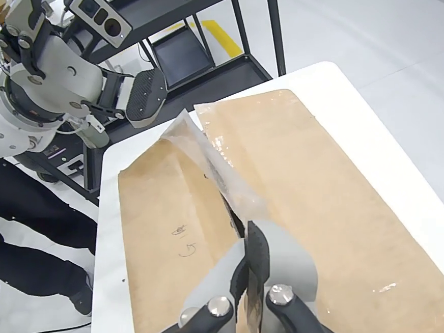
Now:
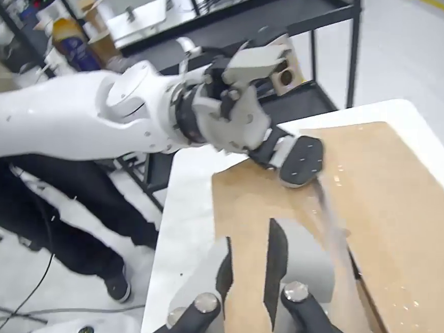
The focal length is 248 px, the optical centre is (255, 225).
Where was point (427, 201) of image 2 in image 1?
[328, 163]
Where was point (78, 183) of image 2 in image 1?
[9, 203]
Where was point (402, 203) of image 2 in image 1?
[303, 170]
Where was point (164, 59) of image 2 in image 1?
hidden
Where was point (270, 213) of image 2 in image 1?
[174, 204]
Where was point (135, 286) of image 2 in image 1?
hidden
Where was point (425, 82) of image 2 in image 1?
[364, 40]
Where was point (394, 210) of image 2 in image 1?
[295, 178]
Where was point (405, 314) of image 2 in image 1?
hidden
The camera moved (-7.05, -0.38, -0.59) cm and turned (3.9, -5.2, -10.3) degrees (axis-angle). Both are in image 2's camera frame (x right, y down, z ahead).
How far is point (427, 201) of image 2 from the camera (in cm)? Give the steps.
Match in image 1: (328, 163)
Lens distortion: too large to triangulate
Depth by eye ≈ 23.2 cm
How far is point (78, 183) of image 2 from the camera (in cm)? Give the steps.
Match in image 1: (9, 203)
Lens distortion: too large to triangulate
Depth by eye ≈ 75.3 cm
